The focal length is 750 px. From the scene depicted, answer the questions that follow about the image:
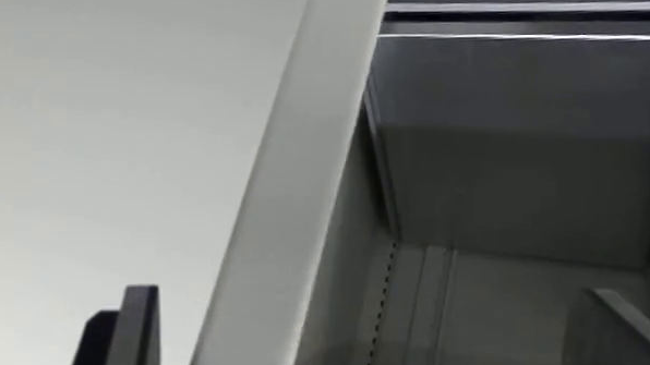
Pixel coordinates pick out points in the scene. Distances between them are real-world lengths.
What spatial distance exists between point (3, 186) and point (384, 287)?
718 millimetres

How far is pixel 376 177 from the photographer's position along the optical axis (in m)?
1.31

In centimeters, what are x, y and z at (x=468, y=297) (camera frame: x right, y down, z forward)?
(24.8, 20.6, 136.4)

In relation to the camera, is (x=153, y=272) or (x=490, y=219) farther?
(x=490, y=219)

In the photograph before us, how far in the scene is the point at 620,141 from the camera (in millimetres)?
1110

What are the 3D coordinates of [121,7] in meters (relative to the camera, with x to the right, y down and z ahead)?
(-0.306, -0.264, 1.103)

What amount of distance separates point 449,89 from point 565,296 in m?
0.47

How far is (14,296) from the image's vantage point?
2.811 ft

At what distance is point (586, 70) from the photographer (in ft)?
3.36

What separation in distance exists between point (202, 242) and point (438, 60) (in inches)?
16.65

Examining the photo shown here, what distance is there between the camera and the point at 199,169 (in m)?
0.92

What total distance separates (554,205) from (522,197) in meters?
0.05

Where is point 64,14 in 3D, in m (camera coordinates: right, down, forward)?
(-0.400, -0.260, 1.118)

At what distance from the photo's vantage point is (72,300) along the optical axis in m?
0.84

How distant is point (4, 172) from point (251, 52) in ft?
1.22

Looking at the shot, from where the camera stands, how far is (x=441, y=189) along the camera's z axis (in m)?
1.28

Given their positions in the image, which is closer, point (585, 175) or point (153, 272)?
point (153, 272)

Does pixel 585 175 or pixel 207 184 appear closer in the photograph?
pixel 207 184

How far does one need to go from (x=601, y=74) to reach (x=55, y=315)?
74.6 centimetres

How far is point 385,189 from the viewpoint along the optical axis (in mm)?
1304

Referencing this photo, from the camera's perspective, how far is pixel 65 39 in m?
1.09
